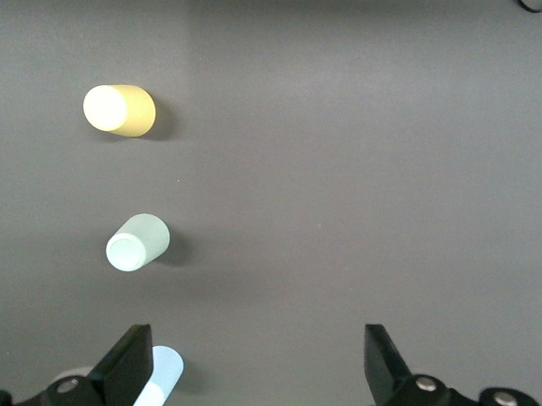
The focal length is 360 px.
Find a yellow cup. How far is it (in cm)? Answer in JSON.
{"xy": [117, 109], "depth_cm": 45.9}
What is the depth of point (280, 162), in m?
0.560
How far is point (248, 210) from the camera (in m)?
0.576
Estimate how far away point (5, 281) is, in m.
0.596
